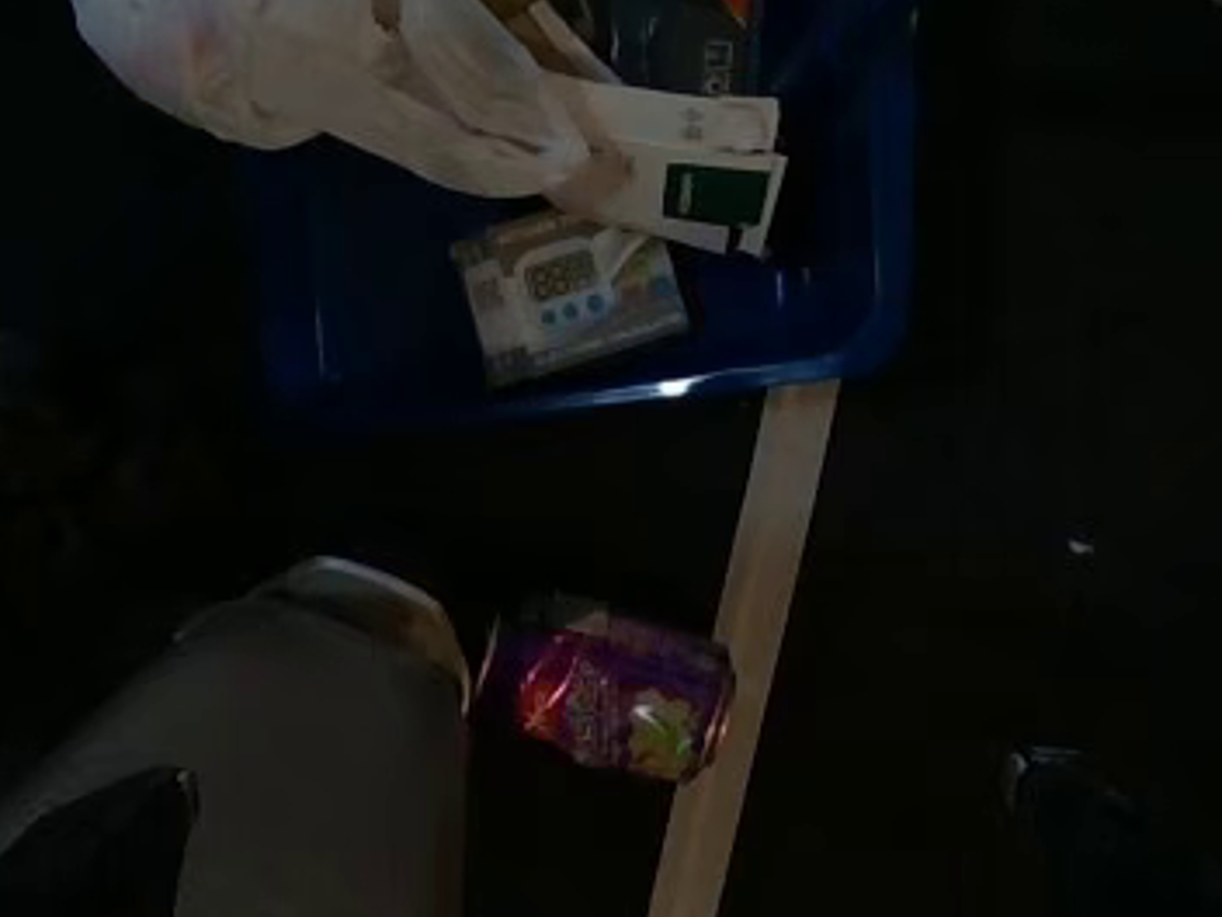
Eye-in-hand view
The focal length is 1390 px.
[request] distance camera the purple can seen at (605, 696)
A) 57.9 centimetres B) 98.7 centimetres
[reply] A
[request] distance camera the pale stick seen at (709, 821)
A) 96.7 centimetres B) 63.5 centimetres
[reply] B
[request] Does the purple can seen at (605, 696) stretch wider than 10 centimetres?
A) Yes B) No
[reply] B
[request] Need the purple can seen at (605, 696)'s length.
A) 6.3 centimetres B) 2.3 centimetres C) 3.8 centimetres D) 10.4 centimetres
[reply] D
[request] Based on this photo, what's the distance between the purple can seen at (605, 696) and the pale stick seen at (709, 821)?
A) 20.0 centimetres B) 10.0 centimetres
[reply] B
